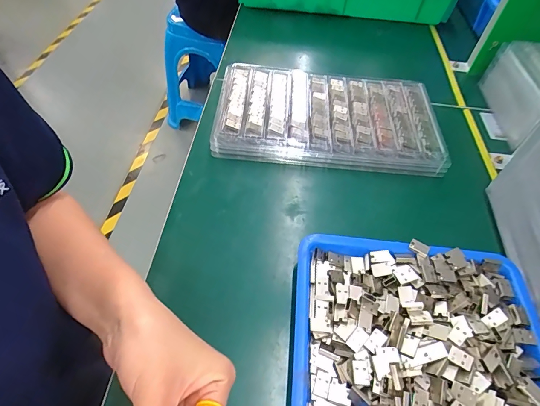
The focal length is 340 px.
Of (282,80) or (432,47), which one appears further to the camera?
(432,47)

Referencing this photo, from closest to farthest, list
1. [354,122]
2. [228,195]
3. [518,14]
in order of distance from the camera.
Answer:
[228,195]
[354,122]
[518,14]

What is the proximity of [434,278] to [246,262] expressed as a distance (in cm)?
17.9

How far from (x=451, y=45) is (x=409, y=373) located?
0.640 metres

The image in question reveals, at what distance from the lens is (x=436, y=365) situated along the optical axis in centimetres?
27.4

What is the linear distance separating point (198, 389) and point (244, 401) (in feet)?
0.268

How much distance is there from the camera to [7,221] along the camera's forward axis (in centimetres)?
22.3

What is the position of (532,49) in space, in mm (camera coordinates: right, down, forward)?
(389, -226, 504)

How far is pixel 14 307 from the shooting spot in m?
0.212

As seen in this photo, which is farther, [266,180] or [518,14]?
[518,14]

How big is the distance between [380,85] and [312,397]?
42.1cm

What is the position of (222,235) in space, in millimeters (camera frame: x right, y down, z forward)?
(-51, 35, 369)

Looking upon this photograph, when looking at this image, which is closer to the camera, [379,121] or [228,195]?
[228,195]

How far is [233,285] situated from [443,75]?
0.530 meters

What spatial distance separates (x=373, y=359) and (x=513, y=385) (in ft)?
0.355

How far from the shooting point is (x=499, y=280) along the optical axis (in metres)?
0.325

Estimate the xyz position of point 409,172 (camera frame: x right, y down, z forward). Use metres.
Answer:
(0.176, -0.038, 0.429)

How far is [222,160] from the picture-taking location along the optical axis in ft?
1.435

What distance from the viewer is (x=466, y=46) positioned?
2.076ft

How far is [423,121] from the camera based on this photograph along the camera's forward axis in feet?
1.492

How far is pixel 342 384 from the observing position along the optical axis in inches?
10.87

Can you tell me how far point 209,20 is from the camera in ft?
3.725

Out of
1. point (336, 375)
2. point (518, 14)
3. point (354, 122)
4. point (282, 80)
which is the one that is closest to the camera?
point (336, 375)
